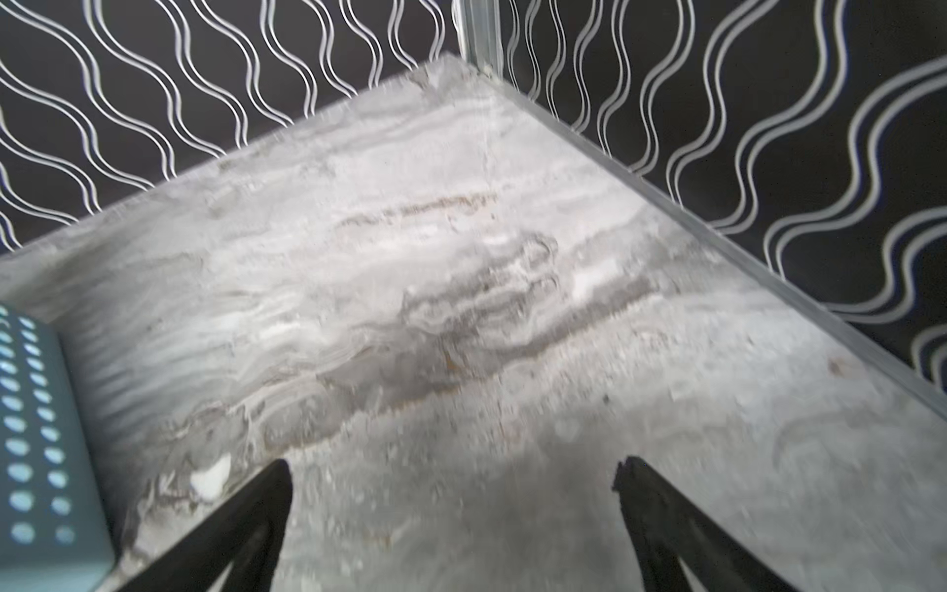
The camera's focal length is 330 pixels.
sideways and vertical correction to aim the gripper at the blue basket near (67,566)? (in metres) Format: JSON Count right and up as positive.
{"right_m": -0.174, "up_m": -0.078}
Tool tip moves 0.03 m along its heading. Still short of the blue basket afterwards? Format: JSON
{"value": false}
